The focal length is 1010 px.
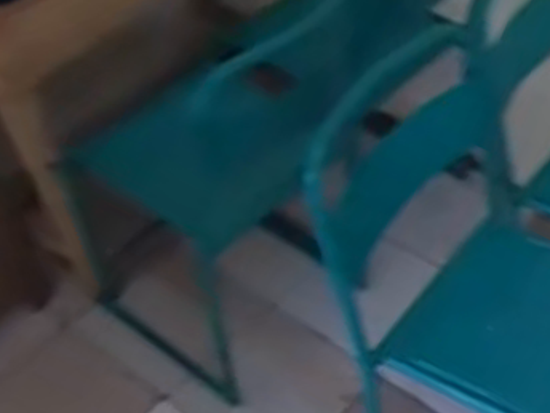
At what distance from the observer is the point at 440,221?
6.674 feet

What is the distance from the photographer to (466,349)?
1.453m

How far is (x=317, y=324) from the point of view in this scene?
1925 millimetres

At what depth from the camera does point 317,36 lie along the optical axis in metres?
1.487

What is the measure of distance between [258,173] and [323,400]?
1.563 feet

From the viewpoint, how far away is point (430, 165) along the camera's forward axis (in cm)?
146.6

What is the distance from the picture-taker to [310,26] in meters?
1.465

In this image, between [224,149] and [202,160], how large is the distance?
0.126 feet

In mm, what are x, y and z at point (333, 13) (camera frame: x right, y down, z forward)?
(85, -275, 1474)

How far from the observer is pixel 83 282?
7.154ft

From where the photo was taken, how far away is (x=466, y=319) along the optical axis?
1489 millimetres

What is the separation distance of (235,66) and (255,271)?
45.0 centimetres

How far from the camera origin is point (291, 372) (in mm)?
1918

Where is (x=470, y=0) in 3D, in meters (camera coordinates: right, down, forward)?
(0.370, -0.387, 1.912)

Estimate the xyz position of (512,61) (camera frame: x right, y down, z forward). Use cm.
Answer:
(37.1, -22.7, 157.2)
